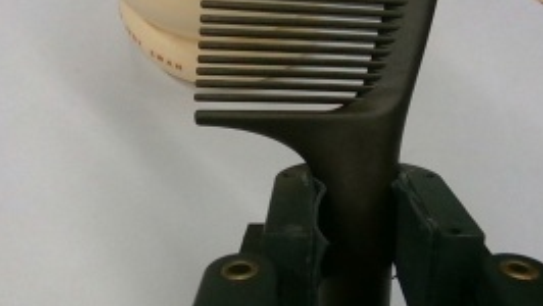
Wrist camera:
Q1. Estimate the true distance between the spot at pixel (292, 27) and the spot at pixel (305, 135). Measure in centimeters. Digits only.
A1. 2.0

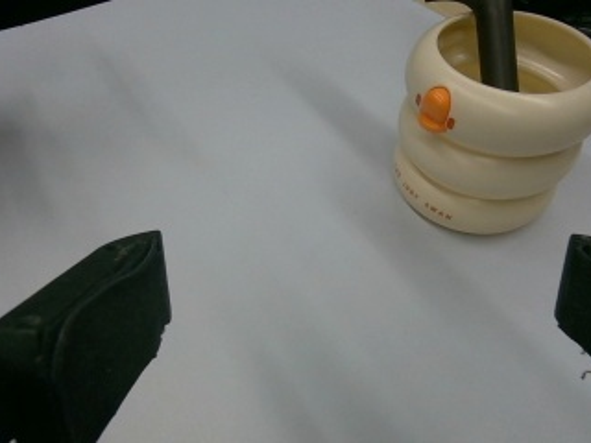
Q2. Estimate the true distance between the spot at pixel (8, 170) and the spot at pixel (337, 95). Measure in centimeters. Digits only.
A2. 25.9

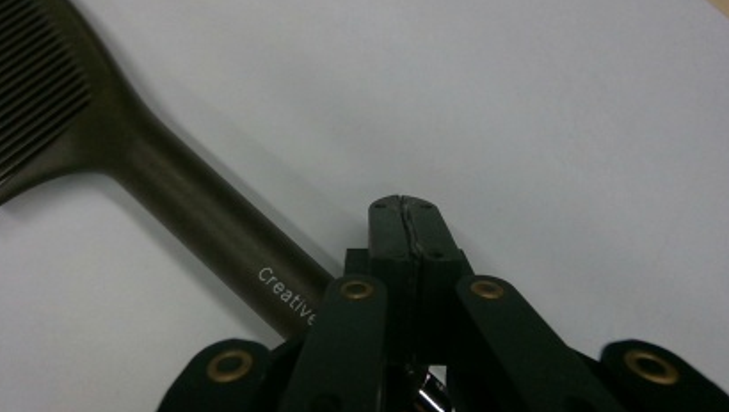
Q3. Estimate the true distance between the spot at pixel (88, 139) and the spot at pixel (173, 302). Measure in centimeters. Digits only.
A3. 4.4

